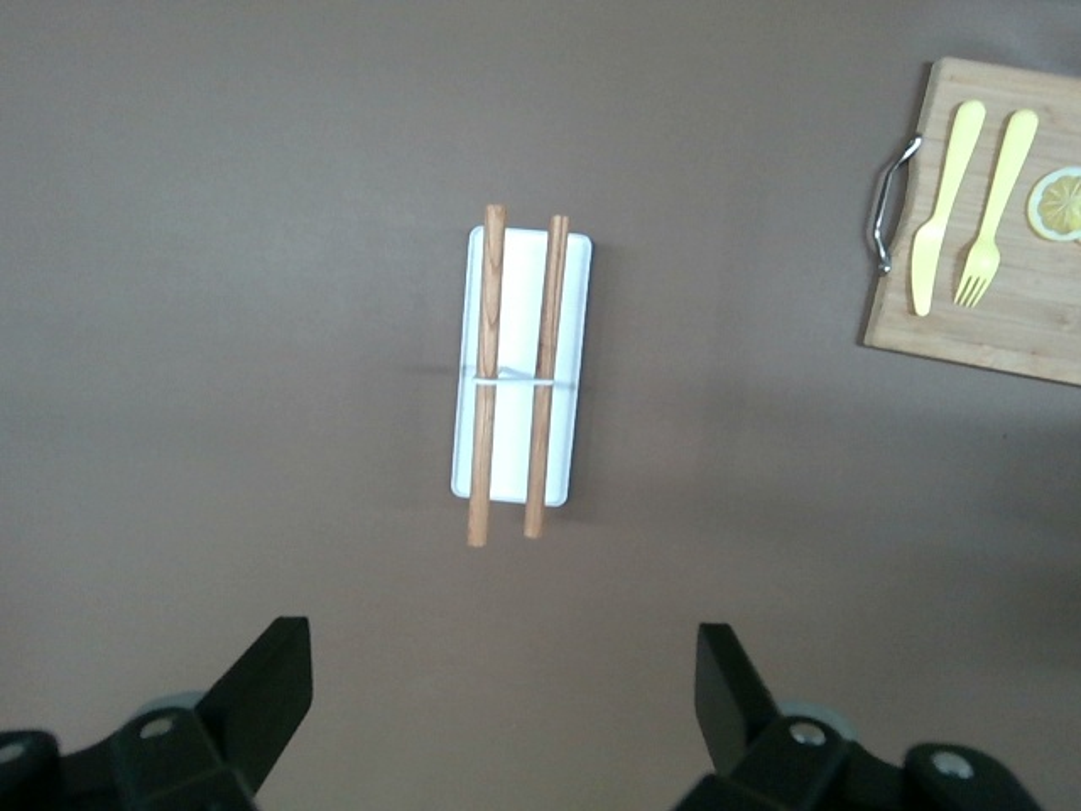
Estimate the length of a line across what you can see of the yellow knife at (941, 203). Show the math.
True size ≈ 16.6 cm
Endpoints: (914, 301), (971, 100)
Apparent size = √((971 - 914)² + (301 - 100)²) = 209 px
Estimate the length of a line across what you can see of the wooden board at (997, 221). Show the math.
True size ≈ 23.9 cm
Endpoints: (971, 363), (1025, 71)
Apparent size = √((1025 - 971)² + (363 - 71)²) = 297 px
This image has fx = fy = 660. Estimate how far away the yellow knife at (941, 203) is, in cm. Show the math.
Depth = focal length · true size / apparent size = 660 · 16.6 / 209 = 52.4 cm
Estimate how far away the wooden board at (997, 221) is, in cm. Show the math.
Depth = focal length · true size / apparent size = 660 · 23.9 / 297 = 53.1 cm
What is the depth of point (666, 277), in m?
0.571
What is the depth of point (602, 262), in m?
0.571
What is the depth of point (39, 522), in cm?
61.8
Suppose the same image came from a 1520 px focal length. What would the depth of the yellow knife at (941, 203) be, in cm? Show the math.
Depth = focal length · true size / apparent size = 1520 · 16.6 / 209 = 120.7 cm
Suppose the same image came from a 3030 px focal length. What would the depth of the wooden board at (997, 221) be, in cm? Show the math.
Depth = focal length · true size / apparent size = 3030 · 23.9 / 297 = 243.8 cm
